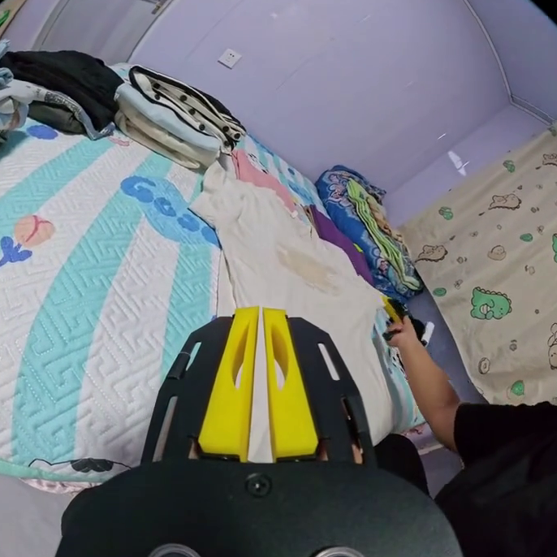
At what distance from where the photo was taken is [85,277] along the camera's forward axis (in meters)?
0.261

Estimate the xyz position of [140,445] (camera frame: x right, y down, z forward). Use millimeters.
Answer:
(-174, 204, 201)

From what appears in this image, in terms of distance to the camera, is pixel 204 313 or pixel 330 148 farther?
pixel 330 148

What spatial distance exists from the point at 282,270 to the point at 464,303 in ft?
5.078

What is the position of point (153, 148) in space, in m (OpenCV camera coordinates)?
(-0.394, -0.432, 0.611)

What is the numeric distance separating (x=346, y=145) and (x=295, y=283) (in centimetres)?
191.4

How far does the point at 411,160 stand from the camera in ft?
6.985

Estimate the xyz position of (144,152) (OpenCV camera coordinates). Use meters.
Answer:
(-0.403, -0.404, 0.576)

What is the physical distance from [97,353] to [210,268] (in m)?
0.309

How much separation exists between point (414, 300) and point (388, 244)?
0.696m

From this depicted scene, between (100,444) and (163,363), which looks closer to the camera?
(100,444)

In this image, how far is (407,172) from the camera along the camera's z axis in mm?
2239

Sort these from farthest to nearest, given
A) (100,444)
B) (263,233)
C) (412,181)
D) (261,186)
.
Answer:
(412,181), (261,186), (263,233), (100,444)

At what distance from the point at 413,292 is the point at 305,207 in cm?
121.8

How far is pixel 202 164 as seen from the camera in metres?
0.720

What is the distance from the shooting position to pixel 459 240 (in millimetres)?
1597

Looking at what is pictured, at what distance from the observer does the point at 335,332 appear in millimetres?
748

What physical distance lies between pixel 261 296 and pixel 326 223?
0.922 m

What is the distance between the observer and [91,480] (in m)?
0.145

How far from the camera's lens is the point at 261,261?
67.4cm

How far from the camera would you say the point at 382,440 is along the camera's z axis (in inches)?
25.75

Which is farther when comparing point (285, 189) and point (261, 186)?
point (285, 189)

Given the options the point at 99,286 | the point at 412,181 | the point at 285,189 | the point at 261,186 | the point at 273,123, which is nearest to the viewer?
the point at 99,286
